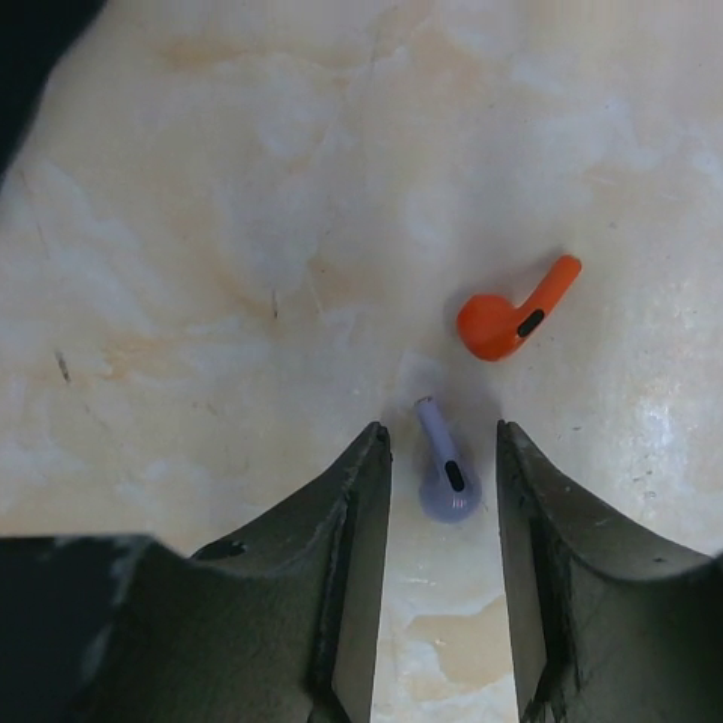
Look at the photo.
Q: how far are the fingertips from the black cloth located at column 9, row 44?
roughly 12.8 centimeters

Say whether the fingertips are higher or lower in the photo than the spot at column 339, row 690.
higher

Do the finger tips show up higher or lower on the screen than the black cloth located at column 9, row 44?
lower

